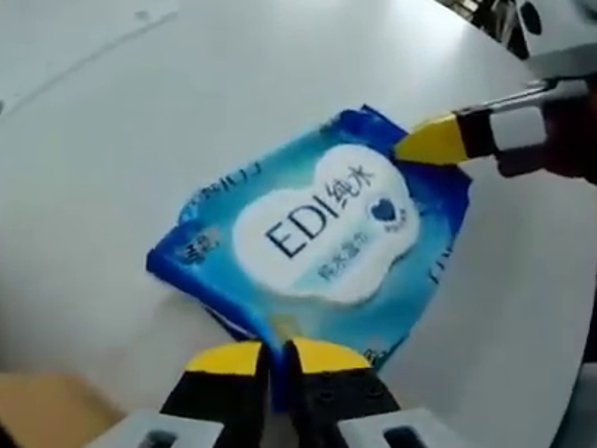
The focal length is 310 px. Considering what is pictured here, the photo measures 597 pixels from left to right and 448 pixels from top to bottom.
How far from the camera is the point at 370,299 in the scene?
0.451 feet

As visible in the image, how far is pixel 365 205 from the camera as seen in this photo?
15.8 centimetres

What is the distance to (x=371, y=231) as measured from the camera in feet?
0.497

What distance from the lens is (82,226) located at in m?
0.161

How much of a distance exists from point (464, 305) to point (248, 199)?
156 millimetres

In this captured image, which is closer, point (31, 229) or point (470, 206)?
point (31, 229)

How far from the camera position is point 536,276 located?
0.202 meters

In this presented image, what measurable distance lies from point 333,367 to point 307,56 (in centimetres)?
26.9

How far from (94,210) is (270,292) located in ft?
0.433

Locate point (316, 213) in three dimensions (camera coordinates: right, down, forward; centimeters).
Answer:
(0.9, -0.5, 15.0)

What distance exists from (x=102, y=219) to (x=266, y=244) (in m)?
0.113

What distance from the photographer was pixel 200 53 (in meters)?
0.245

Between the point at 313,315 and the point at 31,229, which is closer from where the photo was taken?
the point at 313,315

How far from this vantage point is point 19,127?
7.07 inches

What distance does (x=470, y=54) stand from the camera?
13.53 inches

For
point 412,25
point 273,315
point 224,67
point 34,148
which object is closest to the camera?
point 273,315

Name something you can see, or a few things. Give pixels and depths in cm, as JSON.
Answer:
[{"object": "white round table", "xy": [168, 73], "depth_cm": 22.8}, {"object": "wipes pack", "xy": [318, 237], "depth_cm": 14.5}]

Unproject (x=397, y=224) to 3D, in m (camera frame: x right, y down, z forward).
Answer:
(0.052, 0.000, 0.157)
